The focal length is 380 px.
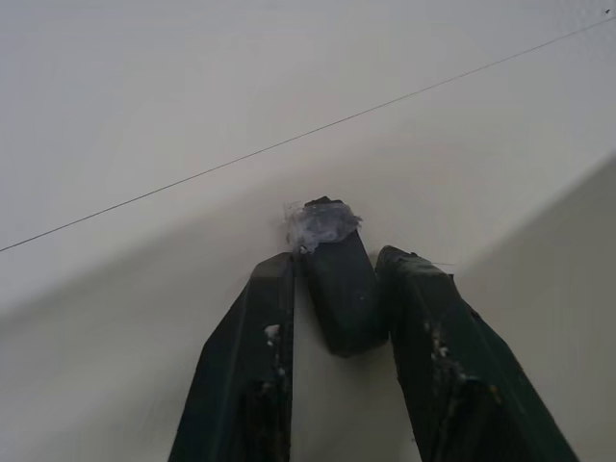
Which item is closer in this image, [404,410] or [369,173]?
[404,410]

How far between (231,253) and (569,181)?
129 millimetres

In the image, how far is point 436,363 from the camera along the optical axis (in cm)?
6.4

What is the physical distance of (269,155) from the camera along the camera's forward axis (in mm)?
134

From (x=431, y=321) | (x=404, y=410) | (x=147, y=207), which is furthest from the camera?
(x=147, y=207)

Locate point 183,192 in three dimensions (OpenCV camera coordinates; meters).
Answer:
(-0.040, -0.013, 0.123)

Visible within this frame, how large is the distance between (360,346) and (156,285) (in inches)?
2.32

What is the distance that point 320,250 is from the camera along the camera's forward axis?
3.73 inches

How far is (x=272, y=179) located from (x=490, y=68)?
0.403 feet

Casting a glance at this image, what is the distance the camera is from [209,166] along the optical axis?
0.423 feet

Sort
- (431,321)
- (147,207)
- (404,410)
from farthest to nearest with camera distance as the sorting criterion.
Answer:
(147,207) > (404,410) > (431,321)

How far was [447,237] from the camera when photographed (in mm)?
123

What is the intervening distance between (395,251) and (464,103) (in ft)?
0.320

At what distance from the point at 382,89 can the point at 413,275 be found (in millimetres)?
106

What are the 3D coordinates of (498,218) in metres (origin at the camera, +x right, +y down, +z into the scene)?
(0.065, -0.005, 0.129)

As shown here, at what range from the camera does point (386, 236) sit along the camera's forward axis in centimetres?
12.0

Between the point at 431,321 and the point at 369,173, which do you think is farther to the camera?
the point at 369,173

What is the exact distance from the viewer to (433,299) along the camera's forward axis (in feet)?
0.232

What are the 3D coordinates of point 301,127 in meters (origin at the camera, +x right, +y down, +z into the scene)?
(-0.002, -0.039, 0.142)

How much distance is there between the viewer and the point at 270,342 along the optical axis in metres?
0.064

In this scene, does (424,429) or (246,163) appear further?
(246,163)

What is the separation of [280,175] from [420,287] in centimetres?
7.0

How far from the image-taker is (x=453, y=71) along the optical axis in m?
0.170
